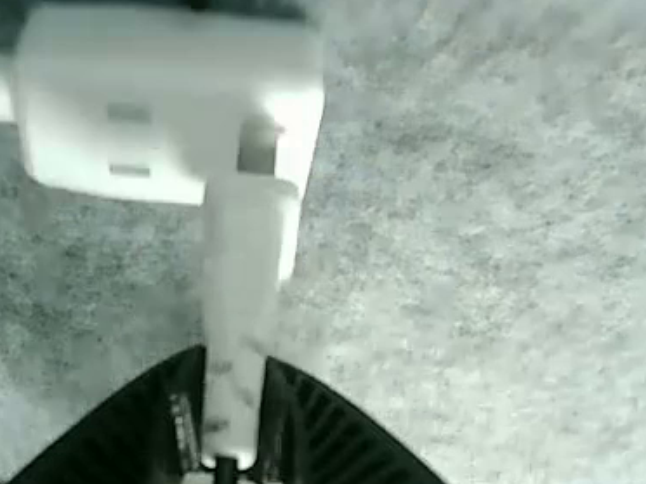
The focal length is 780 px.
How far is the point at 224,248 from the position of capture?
0.123 m

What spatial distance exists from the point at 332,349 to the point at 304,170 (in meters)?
0.081

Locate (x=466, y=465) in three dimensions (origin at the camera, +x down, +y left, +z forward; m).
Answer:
(0.071, -0.046, 0.253)

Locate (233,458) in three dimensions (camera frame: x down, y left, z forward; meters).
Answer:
(0.032, 0.013, 0.116)

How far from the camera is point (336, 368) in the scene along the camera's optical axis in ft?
0.693

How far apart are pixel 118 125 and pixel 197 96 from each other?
0.015 meters

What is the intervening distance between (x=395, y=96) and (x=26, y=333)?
0.383 ft

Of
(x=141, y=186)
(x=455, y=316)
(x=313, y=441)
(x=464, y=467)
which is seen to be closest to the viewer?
(x=313, y=441)

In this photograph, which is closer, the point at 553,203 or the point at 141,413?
the point at 141,413

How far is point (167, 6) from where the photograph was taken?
13.0cm

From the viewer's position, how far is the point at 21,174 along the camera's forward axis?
0.158m

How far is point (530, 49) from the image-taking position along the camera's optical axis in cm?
13.5

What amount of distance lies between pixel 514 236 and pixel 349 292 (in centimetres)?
4.1

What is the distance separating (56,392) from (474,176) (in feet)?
0.446

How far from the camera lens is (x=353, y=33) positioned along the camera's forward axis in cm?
13.4

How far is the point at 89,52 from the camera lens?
0.121 m

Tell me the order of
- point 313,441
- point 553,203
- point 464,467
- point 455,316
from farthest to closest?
1. point 464,467
2. point 455,316
3. point 553,203
4. point 313,441

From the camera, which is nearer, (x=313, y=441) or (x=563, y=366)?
(x=313, y=441)

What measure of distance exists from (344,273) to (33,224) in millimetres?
70

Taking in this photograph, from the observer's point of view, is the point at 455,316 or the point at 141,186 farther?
the point at 455,316

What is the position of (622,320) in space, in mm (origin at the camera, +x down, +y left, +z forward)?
(19, -72, 192)

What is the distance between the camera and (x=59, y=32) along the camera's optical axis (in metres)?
0.123

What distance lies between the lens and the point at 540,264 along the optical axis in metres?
0.177
